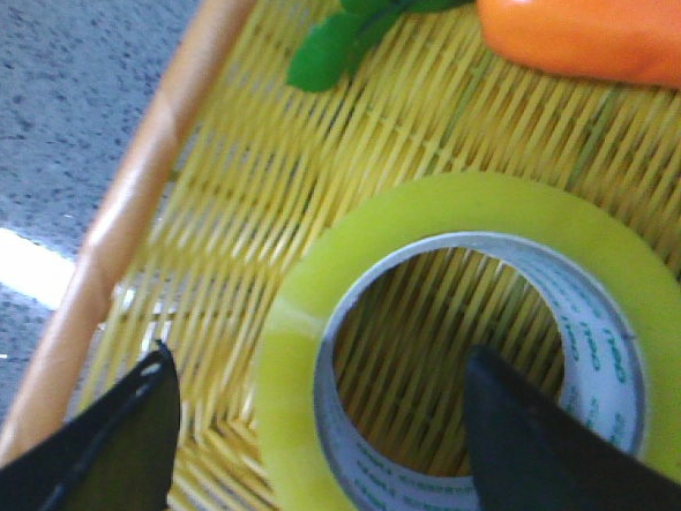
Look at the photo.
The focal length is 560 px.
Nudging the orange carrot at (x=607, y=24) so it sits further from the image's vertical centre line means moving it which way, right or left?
Right
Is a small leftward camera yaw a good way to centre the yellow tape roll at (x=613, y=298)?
No
